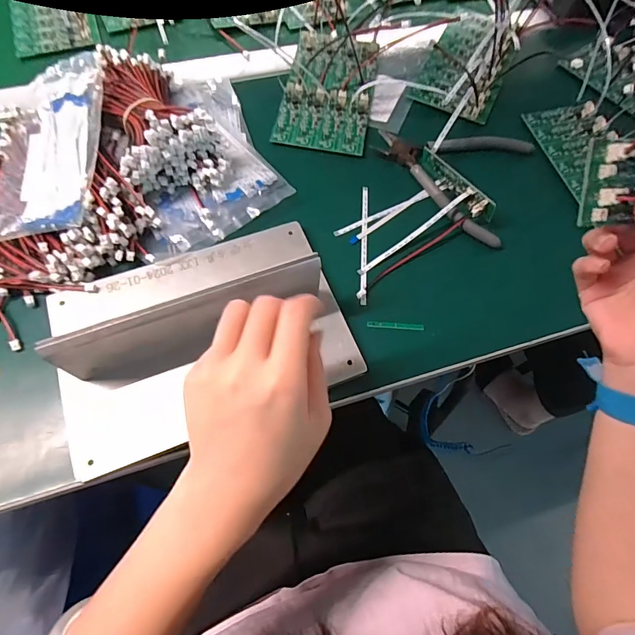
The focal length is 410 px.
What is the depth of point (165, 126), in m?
0.319
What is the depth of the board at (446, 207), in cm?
34.5
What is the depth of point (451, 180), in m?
0.376
